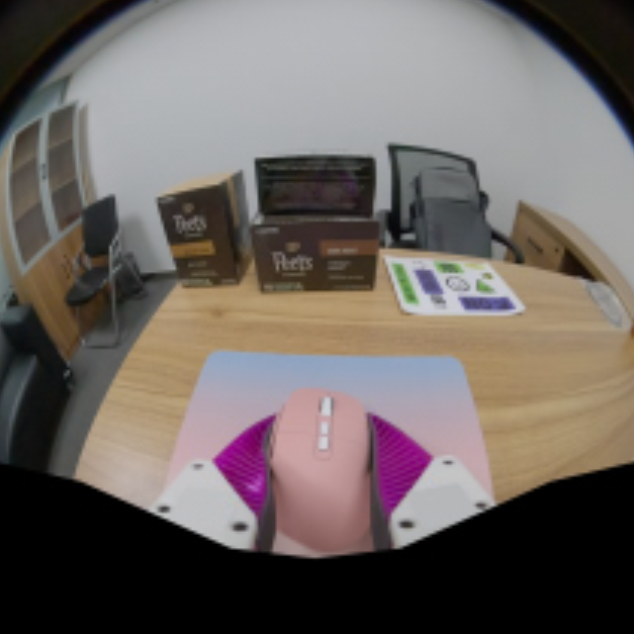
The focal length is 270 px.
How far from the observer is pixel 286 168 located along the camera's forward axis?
25.5 centimetres

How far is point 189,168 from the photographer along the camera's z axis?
1.299 metres

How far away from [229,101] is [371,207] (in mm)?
1422

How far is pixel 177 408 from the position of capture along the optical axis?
21.7 cm

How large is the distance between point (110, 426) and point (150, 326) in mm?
155

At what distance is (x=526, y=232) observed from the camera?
0.919m

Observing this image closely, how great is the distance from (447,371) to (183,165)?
1.724 meters

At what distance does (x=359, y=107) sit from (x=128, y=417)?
152.4 centimetres

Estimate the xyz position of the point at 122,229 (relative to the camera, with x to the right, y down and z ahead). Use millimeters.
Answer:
(-1499, -682, 1548)

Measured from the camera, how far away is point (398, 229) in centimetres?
108.1

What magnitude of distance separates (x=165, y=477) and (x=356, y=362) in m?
0.208

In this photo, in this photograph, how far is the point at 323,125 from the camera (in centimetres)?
113.8

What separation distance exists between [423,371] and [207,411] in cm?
20.3

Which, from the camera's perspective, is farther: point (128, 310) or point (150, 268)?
point (150, 268)

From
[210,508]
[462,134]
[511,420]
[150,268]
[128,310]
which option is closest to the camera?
[210,508]

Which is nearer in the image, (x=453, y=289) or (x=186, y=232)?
(x=186, y=232)

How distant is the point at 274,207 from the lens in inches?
11.24

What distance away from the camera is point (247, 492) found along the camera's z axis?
7.8cm

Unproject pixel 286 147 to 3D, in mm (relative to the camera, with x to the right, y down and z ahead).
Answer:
(-165, -928, 1229)

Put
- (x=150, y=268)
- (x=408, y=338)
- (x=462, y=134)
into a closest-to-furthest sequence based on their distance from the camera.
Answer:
(x=408, y=338), (x=462, y=134), (x=150, y=268)

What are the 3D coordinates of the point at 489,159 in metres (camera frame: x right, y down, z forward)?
(1.033, -0.942, 1.101)

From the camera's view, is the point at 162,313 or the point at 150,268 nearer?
the point at 162,313

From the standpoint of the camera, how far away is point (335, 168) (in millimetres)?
254
